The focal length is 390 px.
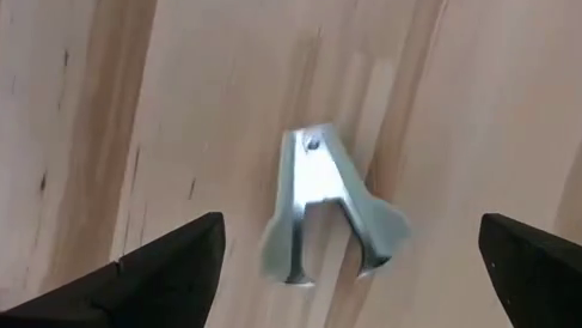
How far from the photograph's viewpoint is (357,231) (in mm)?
131

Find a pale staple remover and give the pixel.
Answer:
(316, 176)

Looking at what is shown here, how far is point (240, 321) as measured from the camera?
0.156 meters

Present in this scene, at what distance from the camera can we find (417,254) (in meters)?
0.163

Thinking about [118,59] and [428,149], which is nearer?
[118,59]

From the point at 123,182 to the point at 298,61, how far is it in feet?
0.246

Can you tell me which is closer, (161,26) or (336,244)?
(161,26)

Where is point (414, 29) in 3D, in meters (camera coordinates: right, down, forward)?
(0.047, -0.051, 0.145)

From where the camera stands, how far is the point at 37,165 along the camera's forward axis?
134mm

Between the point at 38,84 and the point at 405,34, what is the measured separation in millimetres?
128

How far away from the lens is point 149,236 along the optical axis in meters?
0.145

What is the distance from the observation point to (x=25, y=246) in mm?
139

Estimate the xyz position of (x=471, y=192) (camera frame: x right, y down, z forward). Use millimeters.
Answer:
(78, 12, 162)

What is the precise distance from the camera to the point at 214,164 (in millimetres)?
143

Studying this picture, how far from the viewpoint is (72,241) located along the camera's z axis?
0.141 meters

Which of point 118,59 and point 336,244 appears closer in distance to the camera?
point 118,59

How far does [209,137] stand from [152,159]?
2.1 centimetres
